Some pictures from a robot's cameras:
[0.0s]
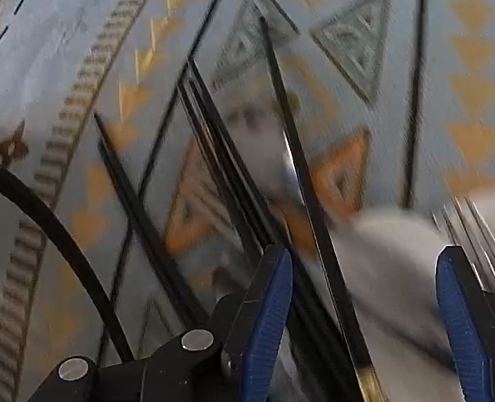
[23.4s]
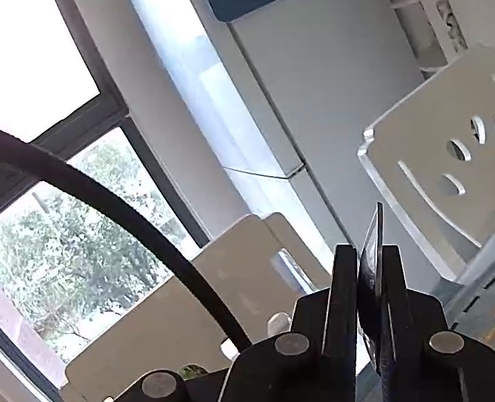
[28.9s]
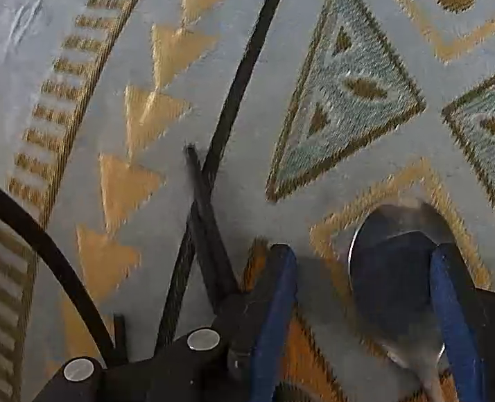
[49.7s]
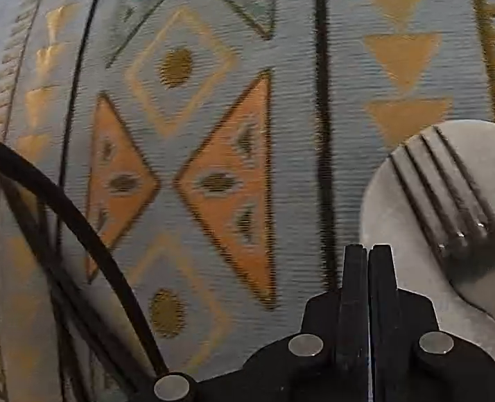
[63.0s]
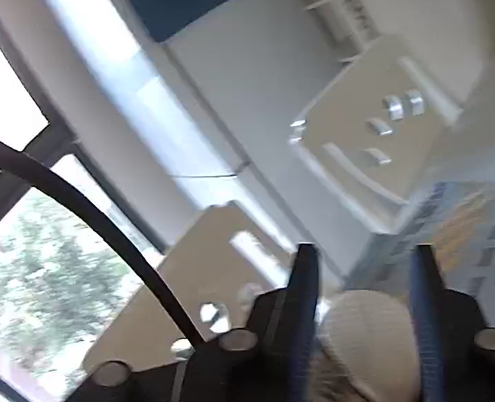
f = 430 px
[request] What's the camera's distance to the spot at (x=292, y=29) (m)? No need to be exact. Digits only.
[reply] 1.20
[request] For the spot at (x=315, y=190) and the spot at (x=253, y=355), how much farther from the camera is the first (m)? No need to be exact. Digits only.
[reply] 1.21
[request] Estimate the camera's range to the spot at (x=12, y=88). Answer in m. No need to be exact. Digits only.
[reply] 1.51
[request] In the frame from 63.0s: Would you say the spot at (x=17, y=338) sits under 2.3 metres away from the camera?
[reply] Yes.
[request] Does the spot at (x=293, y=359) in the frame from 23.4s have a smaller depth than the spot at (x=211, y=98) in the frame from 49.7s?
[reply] Yes.
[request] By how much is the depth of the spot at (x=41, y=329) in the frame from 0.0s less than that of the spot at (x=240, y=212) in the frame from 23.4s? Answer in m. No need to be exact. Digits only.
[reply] 1.48
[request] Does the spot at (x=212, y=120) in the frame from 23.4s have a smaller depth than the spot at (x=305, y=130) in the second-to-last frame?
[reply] No.
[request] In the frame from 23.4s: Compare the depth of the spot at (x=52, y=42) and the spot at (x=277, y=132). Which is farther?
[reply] spot at (x=52, y=42)
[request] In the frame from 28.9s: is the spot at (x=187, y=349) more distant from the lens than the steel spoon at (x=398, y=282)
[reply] No.
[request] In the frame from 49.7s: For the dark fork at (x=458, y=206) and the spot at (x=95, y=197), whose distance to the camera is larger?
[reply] spot at (x=95, y=197)
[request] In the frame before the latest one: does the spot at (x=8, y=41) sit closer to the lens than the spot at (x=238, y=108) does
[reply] No.
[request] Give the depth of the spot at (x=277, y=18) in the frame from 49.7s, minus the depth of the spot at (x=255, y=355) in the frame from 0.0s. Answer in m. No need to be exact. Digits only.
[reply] 0.08
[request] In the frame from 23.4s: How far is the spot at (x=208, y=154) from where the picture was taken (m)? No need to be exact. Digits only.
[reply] 1.65
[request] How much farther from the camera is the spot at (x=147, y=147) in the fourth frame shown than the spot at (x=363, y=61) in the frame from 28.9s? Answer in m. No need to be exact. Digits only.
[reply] 0.04
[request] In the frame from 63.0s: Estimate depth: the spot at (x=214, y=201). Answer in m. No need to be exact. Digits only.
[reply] 1.46
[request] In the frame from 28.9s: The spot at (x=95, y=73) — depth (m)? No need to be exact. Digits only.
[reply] 0.16
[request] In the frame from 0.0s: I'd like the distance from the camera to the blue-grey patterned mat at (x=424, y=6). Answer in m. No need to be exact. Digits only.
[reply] 0.21
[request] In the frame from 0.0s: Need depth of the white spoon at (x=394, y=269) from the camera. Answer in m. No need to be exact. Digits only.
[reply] 0.16
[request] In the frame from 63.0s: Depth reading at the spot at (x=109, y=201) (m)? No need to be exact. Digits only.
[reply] 1.75
